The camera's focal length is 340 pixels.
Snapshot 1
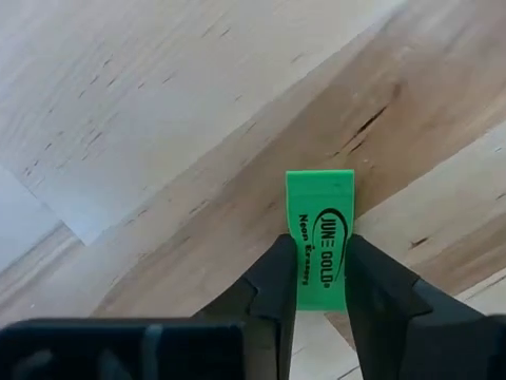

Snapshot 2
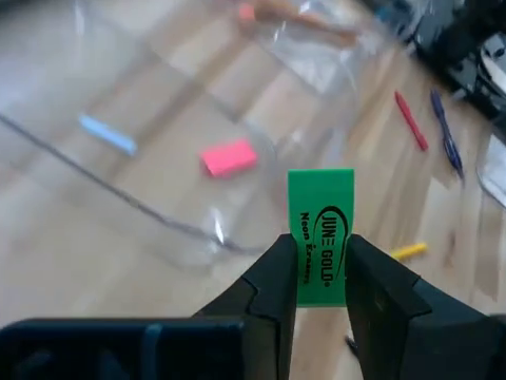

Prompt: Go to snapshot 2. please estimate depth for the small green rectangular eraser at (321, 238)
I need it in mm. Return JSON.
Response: {"answer_mm": 100}

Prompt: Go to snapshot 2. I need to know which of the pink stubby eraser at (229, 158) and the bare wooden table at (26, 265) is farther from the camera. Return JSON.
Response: {"answer": "pink stubby eraser"}

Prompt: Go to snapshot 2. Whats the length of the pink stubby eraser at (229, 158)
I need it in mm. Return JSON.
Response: {"answer_mm": 50}

